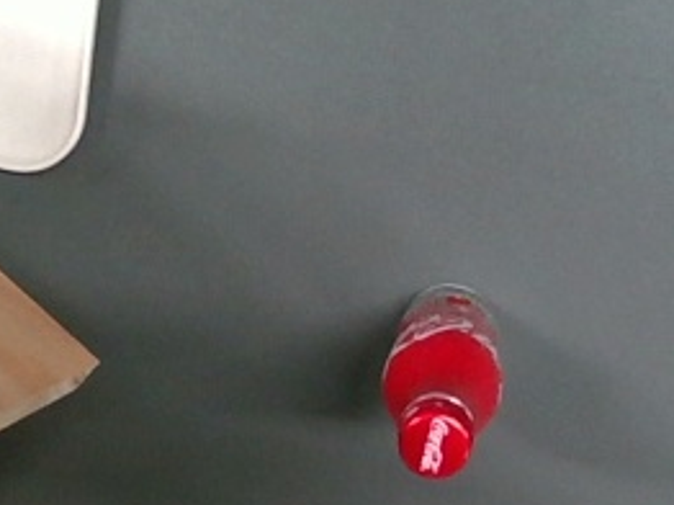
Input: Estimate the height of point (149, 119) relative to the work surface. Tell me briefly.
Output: Its height is 0.000 m.
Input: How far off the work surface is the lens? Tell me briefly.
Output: The camera is at 0.530 m.
